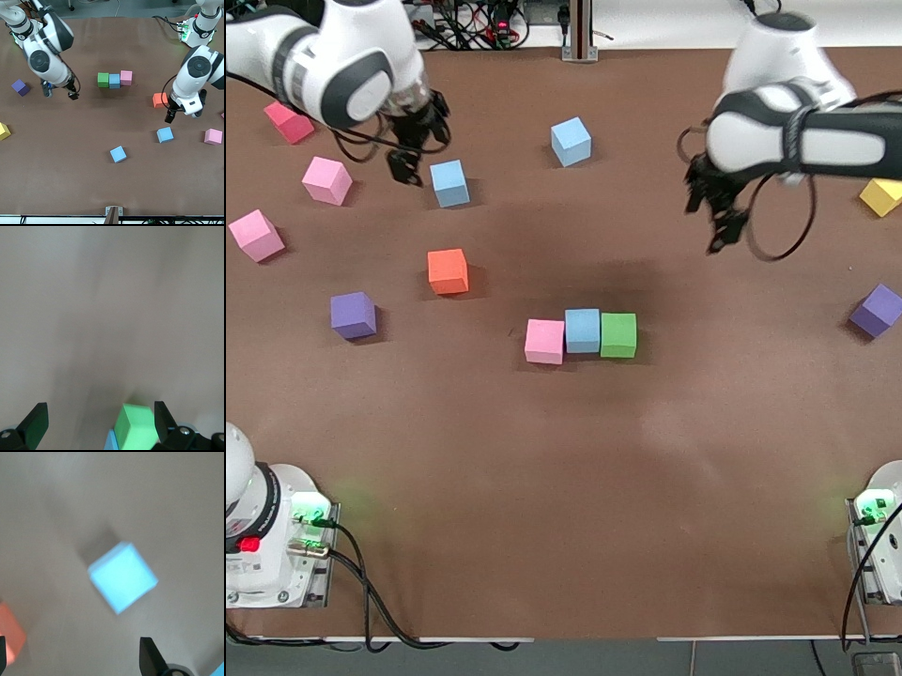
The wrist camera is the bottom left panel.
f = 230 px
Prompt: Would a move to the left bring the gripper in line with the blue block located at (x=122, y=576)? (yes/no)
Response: no

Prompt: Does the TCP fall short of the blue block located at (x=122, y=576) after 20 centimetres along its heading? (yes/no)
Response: no

